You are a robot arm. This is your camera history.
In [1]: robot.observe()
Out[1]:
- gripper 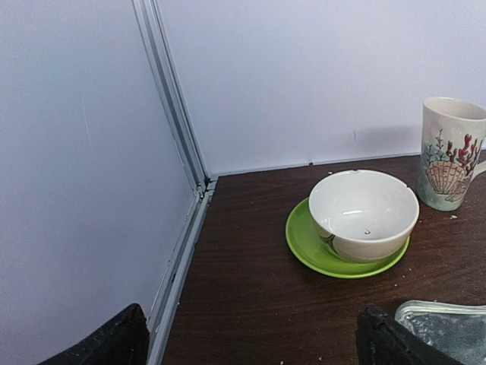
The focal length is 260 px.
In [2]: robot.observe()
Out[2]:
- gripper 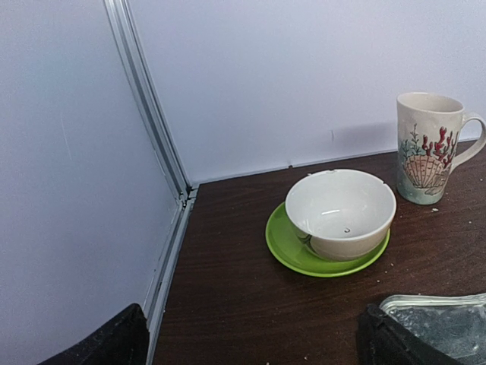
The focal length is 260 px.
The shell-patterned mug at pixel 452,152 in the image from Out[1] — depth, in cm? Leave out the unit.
23.5
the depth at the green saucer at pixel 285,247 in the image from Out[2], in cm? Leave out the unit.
28.8
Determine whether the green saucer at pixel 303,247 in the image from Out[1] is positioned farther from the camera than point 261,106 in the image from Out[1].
no
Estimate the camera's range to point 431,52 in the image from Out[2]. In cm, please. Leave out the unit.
34.6
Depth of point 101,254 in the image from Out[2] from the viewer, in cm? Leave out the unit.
25.5
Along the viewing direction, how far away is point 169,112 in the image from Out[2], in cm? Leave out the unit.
44.3
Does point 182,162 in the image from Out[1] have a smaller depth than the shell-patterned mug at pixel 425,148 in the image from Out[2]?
no
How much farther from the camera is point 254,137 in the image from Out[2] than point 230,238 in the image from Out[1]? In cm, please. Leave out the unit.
12.8
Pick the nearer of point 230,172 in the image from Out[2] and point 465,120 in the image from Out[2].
point 465,120 in the image from Out[2]
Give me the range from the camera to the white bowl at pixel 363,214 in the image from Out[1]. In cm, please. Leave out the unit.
29.0
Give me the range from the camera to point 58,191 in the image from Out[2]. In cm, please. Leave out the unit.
20.7
